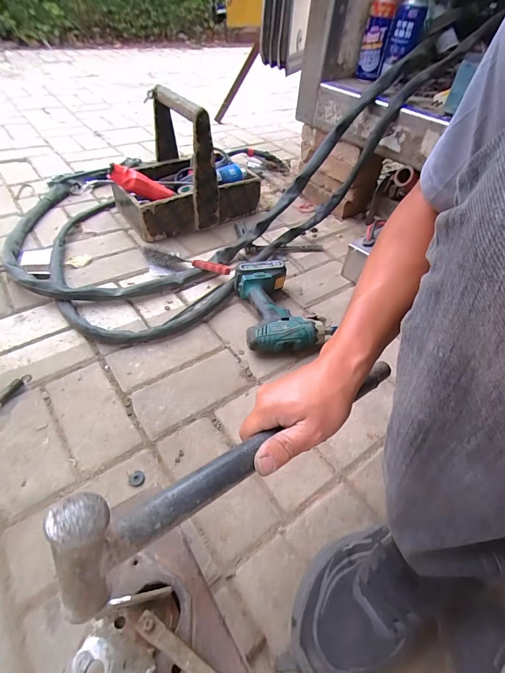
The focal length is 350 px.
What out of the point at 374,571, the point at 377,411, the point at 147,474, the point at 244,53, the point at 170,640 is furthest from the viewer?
the point at 244,53

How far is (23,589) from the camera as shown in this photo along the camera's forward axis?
0.385 m

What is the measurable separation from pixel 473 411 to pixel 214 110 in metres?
2.300

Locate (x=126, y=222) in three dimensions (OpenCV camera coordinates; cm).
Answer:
(-33.2, -30.2, 91.6)

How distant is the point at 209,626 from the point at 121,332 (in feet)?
1.551

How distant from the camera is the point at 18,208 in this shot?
92.8cm

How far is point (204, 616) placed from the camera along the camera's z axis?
25.7 centimetres

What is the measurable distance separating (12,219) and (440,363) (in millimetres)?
1051

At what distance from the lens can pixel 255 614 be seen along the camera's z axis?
38.1cm

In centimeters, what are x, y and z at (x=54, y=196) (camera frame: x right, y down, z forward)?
(-54.1, -38.4, 94.9)

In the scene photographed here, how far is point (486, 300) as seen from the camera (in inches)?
5.67

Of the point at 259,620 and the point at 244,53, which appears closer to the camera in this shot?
the point at 259,620

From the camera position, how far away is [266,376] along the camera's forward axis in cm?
61.2

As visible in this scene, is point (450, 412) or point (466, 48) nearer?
point (450, 412)

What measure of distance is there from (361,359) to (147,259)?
0.637m

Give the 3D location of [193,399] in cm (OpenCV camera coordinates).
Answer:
(-9.7, 10.2, 56.3)

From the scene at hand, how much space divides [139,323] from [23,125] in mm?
1197

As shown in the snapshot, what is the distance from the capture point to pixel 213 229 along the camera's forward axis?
3.047 ft

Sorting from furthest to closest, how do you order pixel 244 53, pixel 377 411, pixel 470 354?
pixel 244 53 > pixel 377 411 > pixel 470 354

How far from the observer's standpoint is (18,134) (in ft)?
4.140

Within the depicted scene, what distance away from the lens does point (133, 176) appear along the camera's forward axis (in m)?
0.818

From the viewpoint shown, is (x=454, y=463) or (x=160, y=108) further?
(x=160, y=108)
